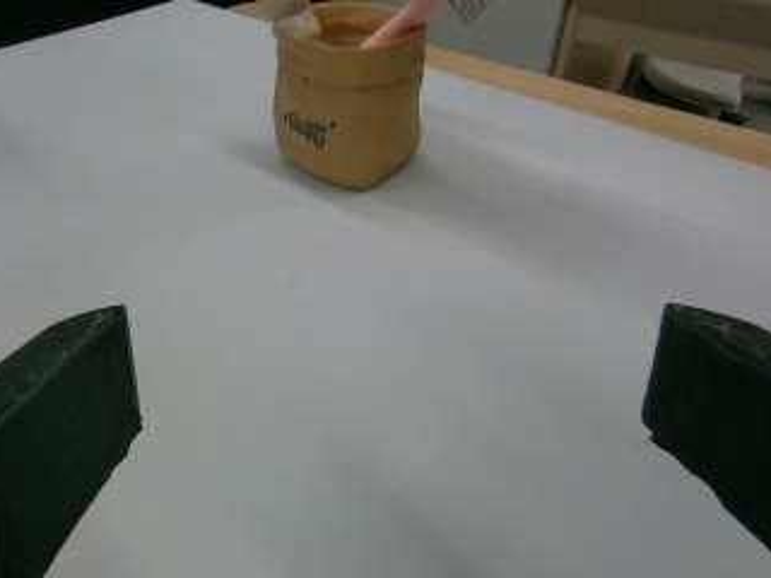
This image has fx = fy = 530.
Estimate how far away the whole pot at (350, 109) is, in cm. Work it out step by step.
True size ≈ 7.5 cm
Edges: (275, 92), (417, 99)
Size in the image = √((417 - 275)² + (99 - 92)²) = 142 px
Depth = focal length · true size / size in the image = 530 · 7.5 / 142 = 28.0 cm
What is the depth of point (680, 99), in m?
1.644
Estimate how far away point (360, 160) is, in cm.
27.4
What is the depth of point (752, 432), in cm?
7.2
